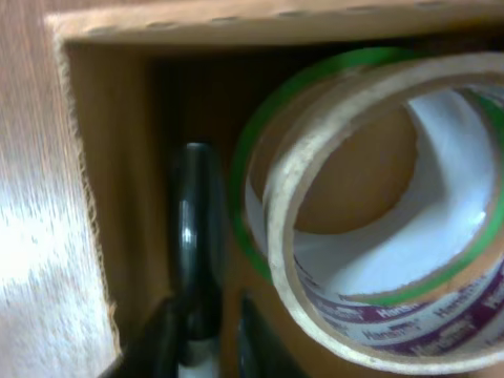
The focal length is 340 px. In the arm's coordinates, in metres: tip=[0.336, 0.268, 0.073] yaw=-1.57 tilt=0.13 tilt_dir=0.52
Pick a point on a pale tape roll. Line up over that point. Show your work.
Pale tape roll: pixel (502, 74)
Spot straight below the gripper: (220, 207)
Offset right in the picture ≈ 0.063 m
Offset up in the picture ≈ 0.063 m
Picture right, in the arm's axes = (cos(yaw), sin(yaw)) = (cos(-1.57), sin(-1.57)) = (0.001, -1.000)
Picture up, in the arm's axes = (-sin(yaw), cos(yaw)) = (1.000, 0.001)
Move = offset right · picture right + offset up · picture up = 0.063 · (0.001, -1.000) + 0.063 · (1.000, 0.001) = (0.063, -0.063) m
Goal = tip + move = (0.336, 0.268) + (0.063, -0.063) = (0.399, 0.205) m
Distance to move = √(0.063² + (-0.063)²) = 0.089 m
Lined up before the move (within 0.02 m)? 0.089 ≥ 0.02, so no
